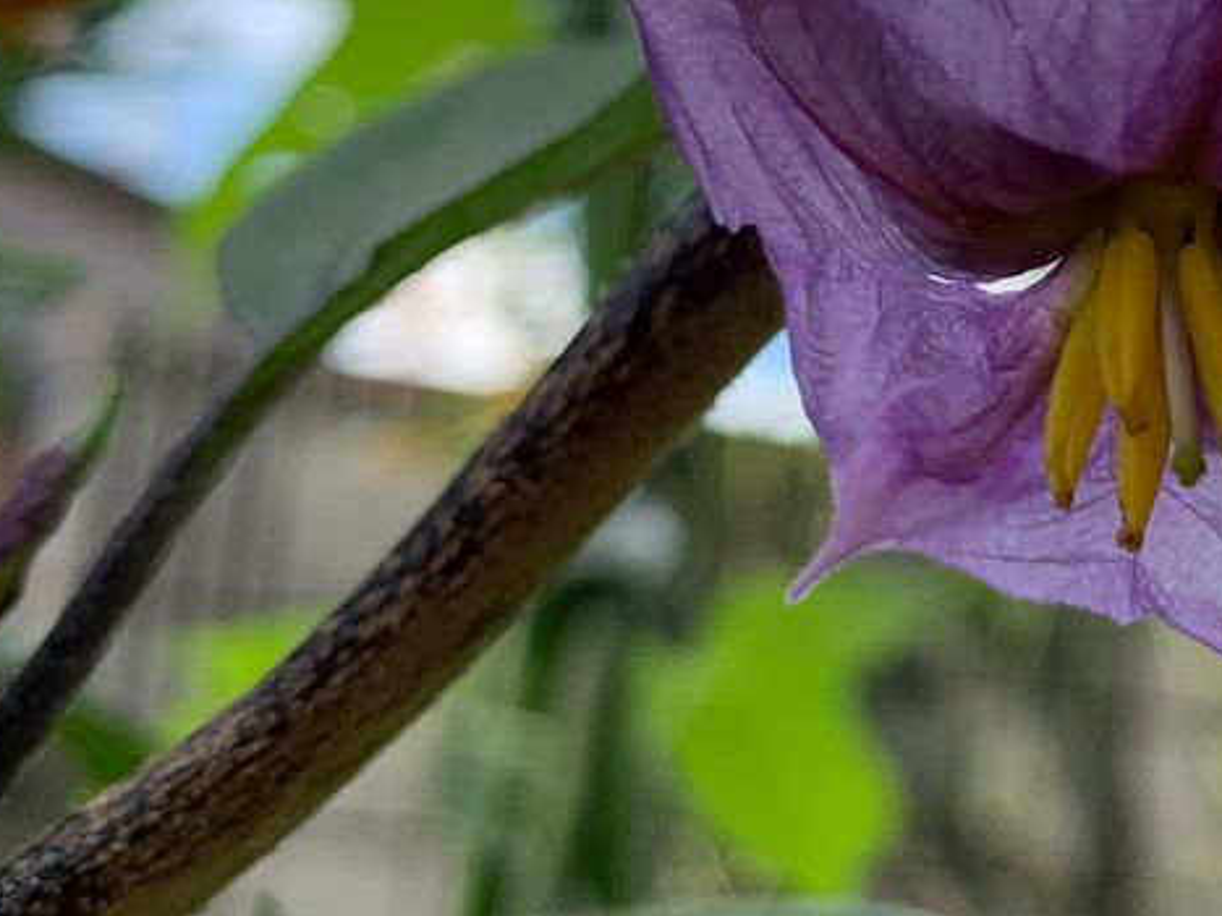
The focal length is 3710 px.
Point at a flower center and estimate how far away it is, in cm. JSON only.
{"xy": [1157, 359], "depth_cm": 14.3}
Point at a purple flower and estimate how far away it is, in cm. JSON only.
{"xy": [1207, 218], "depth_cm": 14.3}
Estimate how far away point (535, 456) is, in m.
0.14
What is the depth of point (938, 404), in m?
0.15
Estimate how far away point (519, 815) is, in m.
0.31
